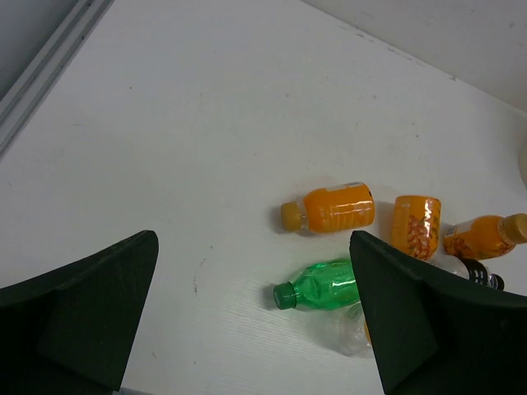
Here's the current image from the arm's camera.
Q: Would a gripper moving from the tan cap at 513,221 to the orange bottle at 341,207 need to go rightward in the frame?
A: no
Q: If the gripper and the green bottle at 326,287 were listed in the camera's left-to-right order, would the green bottle at 326,287 come last?
A: yes
Q: Is it accurate to tell a viewer of this photo that the tan cap at 513,221 sits on the left side of the green bottle at 326,287?
A: no
Q: A scanner reads this picture one horizontal line at a time, beginning with the bottom line. Which of the orange bottle at 341,207 or the green bottle at 326,287 does it reach first?
A: the green bottle
Q: Which of the gripper's sides, left or right, faces away from the orange bottle at 341,207 from the wrist camera's view?
A: left
